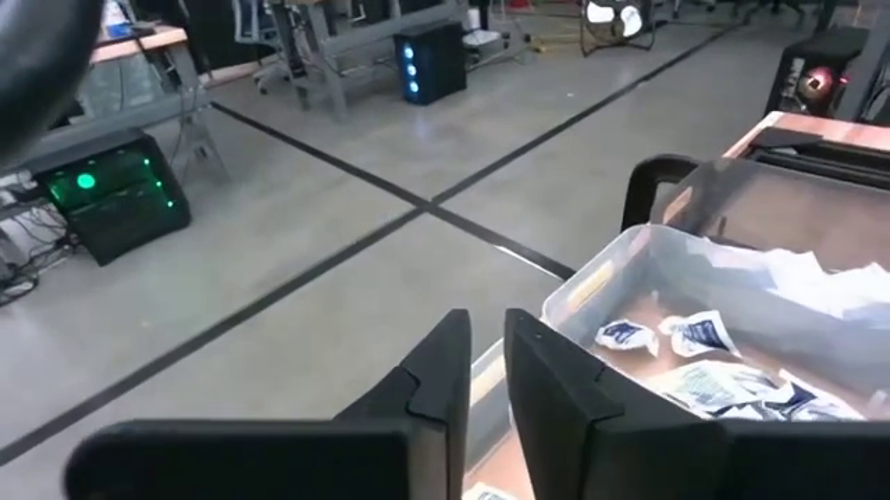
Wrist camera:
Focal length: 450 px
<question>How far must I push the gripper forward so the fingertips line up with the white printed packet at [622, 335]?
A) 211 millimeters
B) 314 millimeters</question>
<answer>A) 211 millimeters</answer>
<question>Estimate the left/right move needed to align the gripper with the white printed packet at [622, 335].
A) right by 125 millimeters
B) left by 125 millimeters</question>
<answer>A) right by 125 millimeters</answer>
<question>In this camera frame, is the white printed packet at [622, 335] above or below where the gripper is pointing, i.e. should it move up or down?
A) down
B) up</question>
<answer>A) down</answer>
